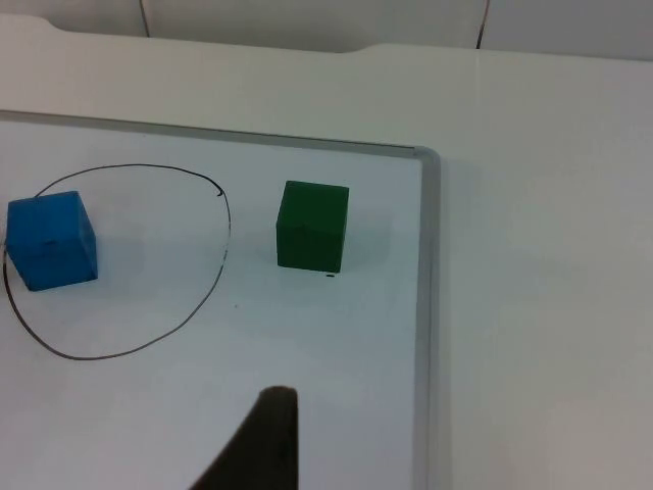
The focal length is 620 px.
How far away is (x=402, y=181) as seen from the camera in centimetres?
55.3

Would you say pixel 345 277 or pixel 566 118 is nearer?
pixel 345 277

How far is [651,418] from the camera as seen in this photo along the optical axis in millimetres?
404

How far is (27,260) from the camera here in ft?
1.433

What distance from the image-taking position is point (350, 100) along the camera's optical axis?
0.639m

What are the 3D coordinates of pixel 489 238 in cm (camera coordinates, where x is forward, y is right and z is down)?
(51.0, 13.4, -2.0)

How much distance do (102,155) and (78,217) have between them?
14.3cm

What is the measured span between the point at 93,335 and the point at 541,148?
16.71 inches

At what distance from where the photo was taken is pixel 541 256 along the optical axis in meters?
0.497

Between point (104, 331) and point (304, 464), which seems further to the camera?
point (104, 331)

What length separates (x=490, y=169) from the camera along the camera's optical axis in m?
0.566

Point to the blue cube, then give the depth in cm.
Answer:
(51, 240), 43.2 cm

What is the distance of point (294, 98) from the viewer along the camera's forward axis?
2.099 ft

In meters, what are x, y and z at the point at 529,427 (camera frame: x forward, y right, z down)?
(0.400, 0.130, 0.105)

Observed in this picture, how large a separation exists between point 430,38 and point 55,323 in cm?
51.9

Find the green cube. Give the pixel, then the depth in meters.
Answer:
[313,226], 0.447 meters

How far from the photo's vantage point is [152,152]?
575 millimetres

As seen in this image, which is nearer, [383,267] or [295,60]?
[383,267]

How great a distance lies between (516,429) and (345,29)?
0.515 m
